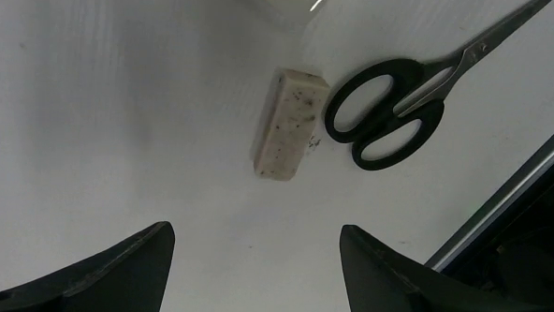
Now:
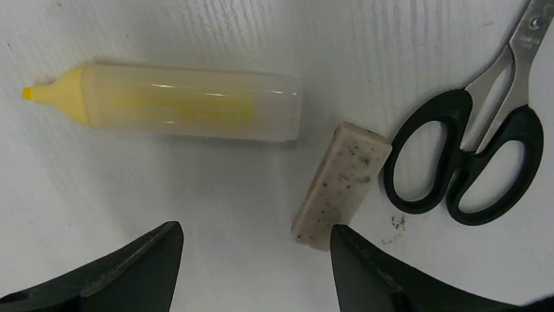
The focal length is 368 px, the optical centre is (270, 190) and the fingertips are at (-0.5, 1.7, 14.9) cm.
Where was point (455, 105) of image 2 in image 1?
[412, 73]
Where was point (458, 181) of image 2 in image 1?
[374, 130]
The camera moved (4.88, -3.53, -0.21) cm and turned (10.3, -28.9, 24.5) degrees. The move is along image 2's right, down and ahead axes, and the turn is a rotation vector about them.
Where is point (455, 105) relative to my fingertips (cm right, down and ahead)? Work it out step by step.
Match in image 1: (412, 73)
Lens distortion: small
Corrected for the turn = (412, 73) rotated by (-10.3, 28.9, -24.5) degrees = (597, 6)
Disparity in x = 597 - 455 = 142 px
Pixels from centre = 597 - 270 = 327 px
Depth = (focal length * move right - pixels from centre * move ahead) / disparity = (368 * 4.88 - 327 * (-0.21)) / 142 = (1795.84 - (-68.67)) / 142 = 1864.51 / 142 = 13.1 cm
Right of the camera = (x - centre x) * depth / focal length = (455 - 270) * 13.1 / 368 = 6.6 cm
Down from the camera = (y - centre y) * depth / focal length = (105 - 190) * 13.1 / 368 = -3.0 cm
From the fingertips = (right, down, depth) - fingertips = (6.6, -3.0, 13.1) - (-0.5, 1.7, 14.9) = (7.1, -4.7, -1.8) cm
Between the fingers? no
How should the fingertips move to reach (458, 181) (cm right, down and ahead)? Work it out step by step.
Match in image 1: (374, 130)
Lens distortion: small
Corrected for the turn = (374, 130) rotated by (-10.3, 28.9, -24.5) degrees = (584, 93)
Disparity in x = 584 - 458 = 126 px
Pixels from centre = 584 - 270 = 314 px
Depth = (focal length * move right - pixels from centre * move ahead) / disparity = (368 * 4.88 - 314 * (-0.21)) / 126 = (1795.84 - (-65.94)) / 126 = 1861.78 / 126 = 14.8 cm
Right of the camera = (x - centre x) * depth / focal length = (458 - 270) * 14.8 / 368 = 7.6 cm
Down from the camera = (y - centre y) * depth / focal length = (181 - 190) * 14.8 / 368 = -0.4 cm
From the fingertips = (right, down, depth) - fingertips = (7.6, -0.4, 14.8) - (-0.5, 1.7, 14.9) = (8.1, -2.1, -0.1) cm
Between the fingers? no
